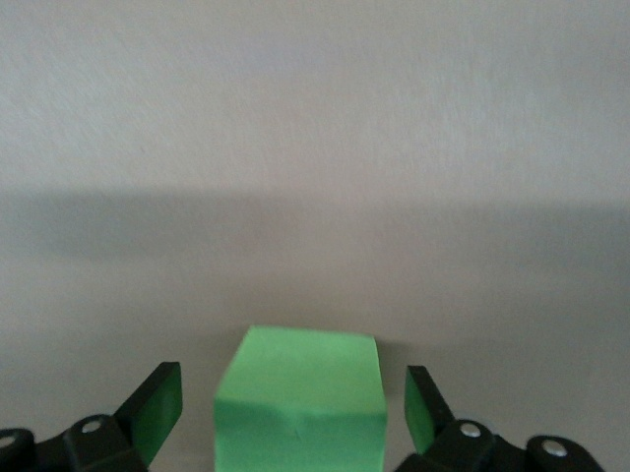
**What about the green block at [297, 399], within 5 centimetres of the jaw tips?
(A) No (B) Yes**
B

